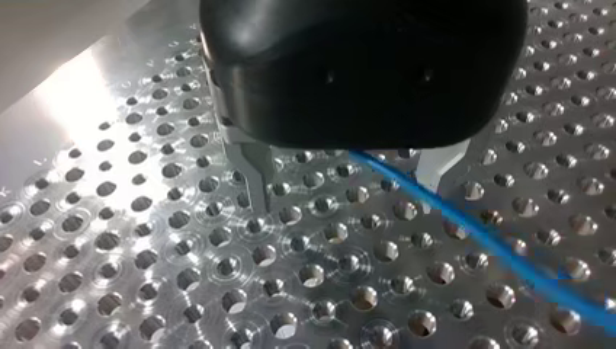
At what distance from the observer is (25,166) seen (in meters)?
0.207

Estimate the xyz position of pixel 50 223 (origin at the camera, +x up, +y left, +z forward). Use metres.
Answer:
(-0.015, 0.109, 0.185)

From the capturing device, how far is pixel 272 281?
0.521 ft

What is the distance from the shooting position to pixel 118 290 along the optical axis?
0.162m

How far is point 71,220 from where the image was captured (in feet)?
0.606

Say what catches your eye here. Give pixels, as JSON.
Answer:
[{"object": "cable", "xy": [509, 255]}]

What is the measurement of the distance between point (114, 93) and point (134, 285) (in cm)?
12.0

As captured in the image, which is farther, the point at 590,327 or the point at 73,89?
the point at 73,89

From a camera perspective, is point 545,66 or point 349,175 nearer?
point 349,175

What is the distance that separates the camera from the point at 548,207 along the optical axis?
0.167m

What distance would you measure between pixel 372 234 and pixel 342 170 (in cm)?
3.4

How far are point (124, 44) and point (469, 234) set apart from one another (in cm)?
22.4

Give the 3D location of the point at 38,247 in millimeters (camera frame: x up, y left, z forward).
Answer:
(-24, 110, 177)

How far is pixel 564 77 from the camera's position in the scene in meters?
0.212

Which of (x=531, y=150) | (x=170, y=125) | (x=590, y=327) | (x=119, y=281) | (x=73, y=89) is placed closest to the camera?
(x=590, y=327)

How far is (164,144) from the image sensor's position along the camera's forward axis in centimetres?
20.8

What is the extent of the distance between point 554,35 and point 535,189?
0.357 ft

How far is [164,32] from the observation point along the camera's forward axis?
0.269m
